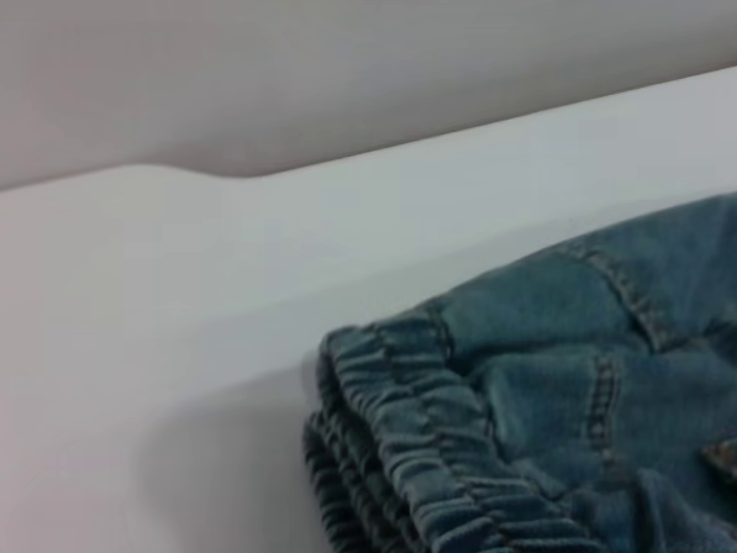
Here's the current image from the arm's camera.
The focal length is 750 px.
### Distance of point (x=194, y=347) from the lens, in m? Just the number.
0.312

### closer to camera: point (x=189, y=430) or point (x=249, y=104)?
point (x=189, y=430)

### In this image, which is closer: point (x=232, y=515) or point (x=41, y=307)?
point (x=232, y=515)

### Report the depth value at point (x=96, y=370). I need it in m. Just the number.
0.302

